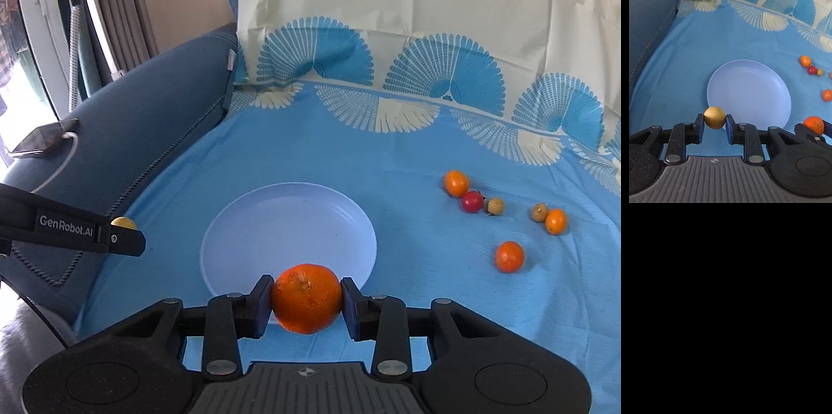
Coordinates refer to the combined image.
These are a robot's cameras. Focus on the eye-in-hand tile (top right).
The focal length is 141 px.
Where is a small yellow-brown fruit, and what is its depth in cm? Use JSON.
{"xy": [714, 117], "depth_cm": 13.2}
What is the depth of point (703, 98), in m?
0.304
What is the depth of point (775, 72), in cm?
33.4
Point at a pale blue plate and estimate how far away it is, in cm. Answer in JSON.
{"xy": [749, 89], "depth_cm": 32.4}
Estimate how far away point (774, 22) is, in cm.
48.7
